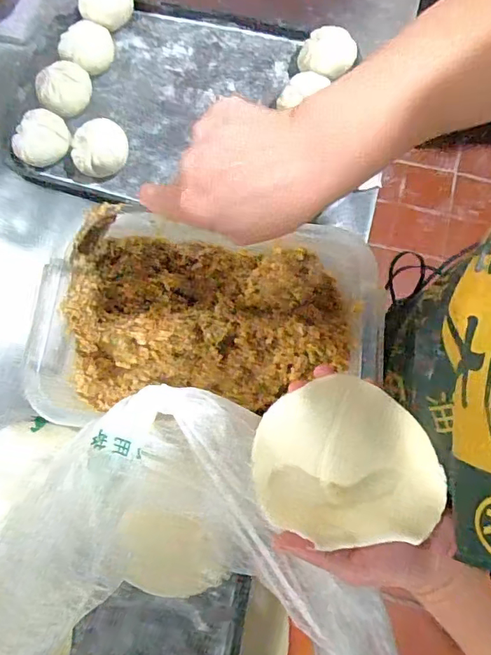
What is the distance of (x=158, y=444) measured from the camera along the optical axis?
366mm

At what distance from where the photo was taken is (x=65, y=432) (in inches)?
17.22

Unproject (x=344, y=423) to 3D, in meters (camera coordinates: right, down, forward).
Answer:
(0.070, 0.068, 0.344)

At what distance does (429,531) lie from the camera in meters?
0.318

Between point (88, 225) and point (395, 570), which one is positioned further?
point (88, 225)

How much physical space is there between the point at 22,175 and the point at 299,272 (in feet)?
1.299

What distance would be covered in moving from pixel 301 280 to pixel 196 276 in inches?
3.82

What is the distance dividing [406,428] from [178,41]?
58.3 centimetres

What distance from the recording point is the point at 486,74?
0.865ft

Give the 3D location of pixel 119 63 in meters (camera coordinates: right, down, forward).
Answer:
(-0.167, -0.351, 0.643)

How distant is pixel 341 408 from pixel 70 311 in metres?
0.247

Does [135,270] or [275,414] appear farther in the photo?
[135,270]

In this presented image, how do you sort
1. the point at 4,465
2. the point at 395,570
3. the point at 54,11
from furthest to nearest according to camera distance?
1. the point at 54,11
2. the point at 4,465
3. the point at 395,570

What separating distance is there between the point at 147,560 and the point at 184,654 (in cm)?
9.3

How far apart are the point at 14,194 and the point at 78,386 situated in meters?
0.305

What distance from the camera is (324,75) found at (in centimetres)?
57.6

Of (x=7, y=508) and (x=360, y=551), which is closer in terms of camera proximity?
(x=360, y=551)

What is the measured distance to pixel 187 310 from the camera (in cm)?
43.4

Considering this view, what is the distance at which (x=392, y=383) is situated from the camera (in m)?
0.410

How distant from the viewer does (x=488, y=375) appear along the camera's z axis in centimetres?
23.7

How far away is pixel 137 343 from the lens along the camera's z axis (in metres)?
0.422

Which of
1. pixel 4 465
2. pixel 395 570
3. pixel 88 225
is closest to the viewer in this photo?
pixel 395 570

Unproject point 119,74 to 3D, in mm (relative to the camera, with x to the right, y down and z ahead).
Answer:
(-166, -335, 640)
